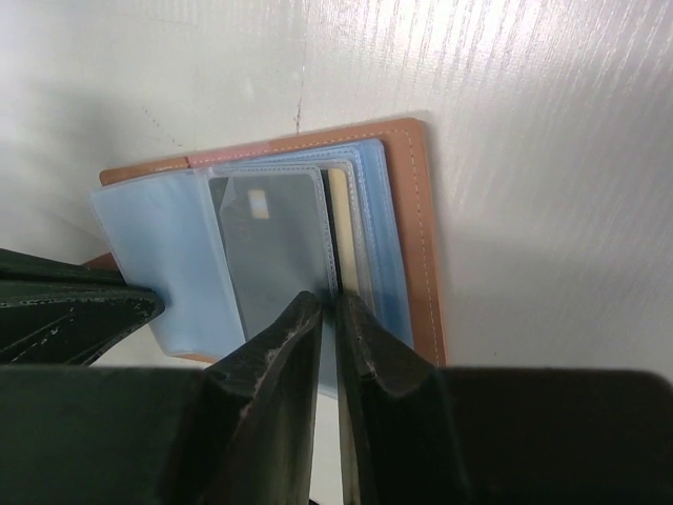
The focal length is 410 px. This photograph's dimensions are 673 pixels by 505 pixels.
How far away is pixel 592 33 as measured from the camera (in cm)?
10.5

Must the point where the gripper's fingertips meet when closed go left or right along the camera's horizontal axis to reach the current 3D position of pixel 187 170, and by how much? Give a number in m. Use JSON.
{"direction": "left", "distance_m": 0.057}

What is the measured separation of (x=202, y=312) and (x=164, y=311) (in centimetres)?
2.6

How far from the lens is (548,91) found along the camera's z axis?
11.3 centimetres

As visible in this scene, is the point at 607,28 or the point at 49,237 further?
the point at 49,237

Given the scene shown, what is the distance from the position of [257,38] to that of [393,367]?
0.124m

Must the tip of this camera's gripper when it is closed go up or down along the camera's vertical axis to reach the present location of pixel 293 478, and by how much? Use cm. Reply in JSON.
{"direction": "down", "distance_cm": 2.6}

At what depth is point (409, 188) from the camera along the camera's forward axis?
0.131m

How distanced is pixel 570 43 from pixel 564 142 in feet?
0.083

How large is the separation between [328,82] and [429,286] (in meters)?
0.077

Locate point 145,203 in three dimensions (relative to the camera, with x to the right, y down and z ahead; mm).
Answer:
(-84, -21, 184)

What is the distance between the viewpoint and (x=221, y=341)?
19.3 cm

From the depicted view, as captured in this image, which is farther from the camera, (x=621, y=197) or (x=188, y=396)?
(x=621, y=197)

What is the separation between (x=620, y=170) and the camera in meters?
0.112

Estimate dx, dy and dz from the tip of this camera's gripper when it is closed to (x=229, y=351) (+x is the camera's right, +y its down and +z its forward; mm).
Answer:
(-46, 29, 44)

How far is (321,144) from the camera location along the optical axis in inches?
5.67

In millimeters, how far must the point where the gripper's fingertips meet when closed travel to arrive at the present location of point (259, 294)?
36

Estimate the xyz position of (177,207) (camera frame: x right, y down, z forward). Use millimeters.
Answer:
(-67, -18, 176)

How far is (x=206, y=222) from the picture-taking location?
0.172 meters

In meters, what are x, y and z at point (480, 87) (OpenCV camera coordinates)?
(0.043, -0.047, 0.120)

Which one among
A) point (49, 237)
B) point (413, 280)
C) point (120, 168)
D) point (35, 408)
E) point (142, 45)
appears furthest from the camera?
point (49, 237)

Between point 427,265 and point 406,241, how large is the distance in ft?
0.035

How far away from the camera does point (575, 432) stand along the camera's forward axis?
0.099 ft

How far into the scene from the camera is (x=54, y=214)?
0.235m

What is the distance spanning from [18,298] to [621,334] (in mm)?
217

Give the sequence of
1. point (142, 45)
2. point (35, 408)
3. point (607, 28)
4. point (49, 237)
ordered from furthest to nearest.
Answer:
point (49, 237), point (142, 45), point (607, 28), point (35, 408)

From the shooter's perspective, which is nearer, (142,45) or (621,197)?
(621,197)
